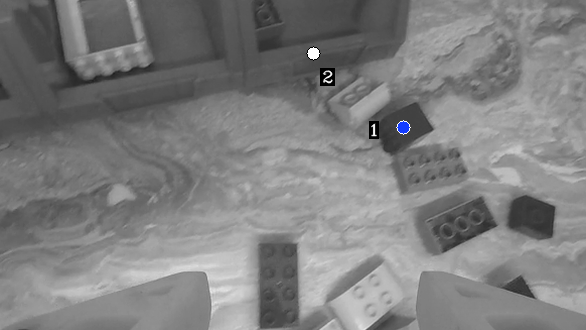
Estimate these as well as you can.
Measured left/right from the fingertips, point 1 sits 0.082 m right.
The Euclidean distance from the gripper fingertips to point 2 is 0.273 m.
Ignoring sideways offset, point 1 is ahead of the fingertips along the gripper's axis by 0.262 m.
